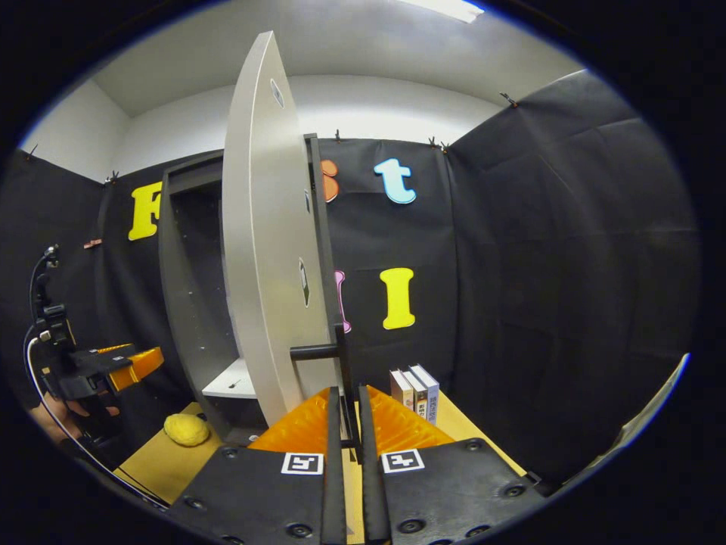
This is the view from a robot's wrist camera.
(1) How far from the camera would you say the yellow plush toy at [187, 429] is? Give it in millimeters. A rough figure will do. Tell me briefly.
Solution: 420 mm or so.
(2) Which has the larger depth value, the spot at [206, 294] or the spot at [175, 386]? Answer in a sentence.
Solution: The spot at [175, 386] is further.
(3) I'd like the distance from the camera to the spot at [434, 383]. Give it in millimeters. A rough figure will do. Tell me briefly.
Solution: Approximately 526 mm.
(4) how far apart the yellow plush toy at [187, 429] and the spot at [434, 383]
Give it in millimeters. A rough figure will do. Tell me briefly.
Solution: About 726 mm apart.
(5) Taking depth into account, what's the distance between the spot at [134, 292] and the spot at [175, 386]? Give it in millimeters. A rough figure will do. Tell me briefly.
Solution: Roughly 471 mm in a straight line.
